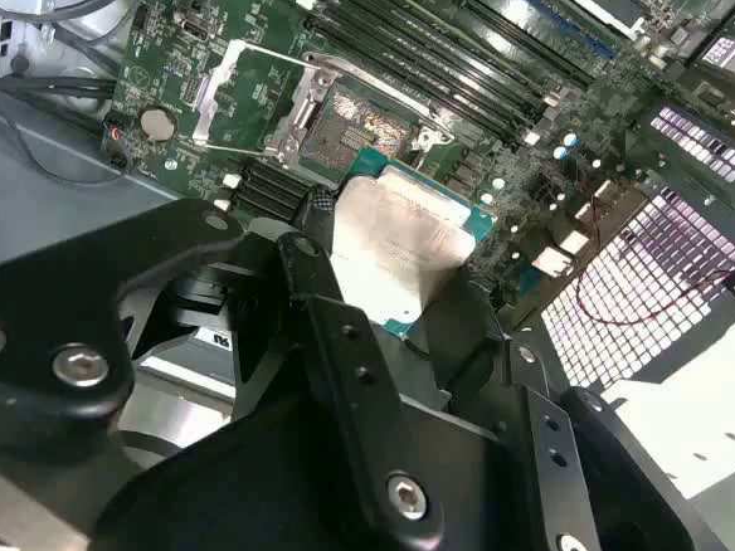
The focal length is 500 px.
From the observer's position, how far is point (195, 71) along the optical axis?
0.29 meters

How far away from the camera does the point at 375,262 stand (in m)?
0.15

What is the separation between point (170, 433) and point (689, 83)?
1.332ft

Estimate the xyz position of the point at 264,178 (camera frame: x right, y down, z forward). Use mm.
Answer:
(-67, -64, 326)

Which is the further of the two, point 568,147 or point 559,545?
point 568,147

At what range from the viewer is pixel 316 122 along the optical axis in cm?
30.2

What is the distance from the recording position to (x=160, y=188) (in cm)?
32.9

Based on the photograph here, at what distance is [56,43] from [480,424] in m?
0.34

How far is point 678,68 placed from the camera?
22.8 cm

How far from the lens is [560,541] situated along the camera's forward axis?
6.9cm

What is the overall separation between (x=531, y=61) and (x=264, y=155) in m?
0.17

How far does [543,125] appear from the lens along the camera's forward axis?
0.951 ft

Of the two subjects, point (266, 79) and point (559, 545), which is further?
point (266, 79)

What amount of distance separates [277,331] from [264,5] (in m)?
0.24

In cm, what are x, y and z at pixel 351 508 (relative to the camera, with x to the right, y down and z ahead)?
(-0.2, 2.9, 6.1)

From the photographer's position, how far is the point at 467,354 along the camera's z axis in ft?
0.42

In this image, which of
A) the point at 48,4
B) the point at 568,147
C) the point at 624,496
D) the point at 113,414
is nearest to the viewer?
the point at 113,414
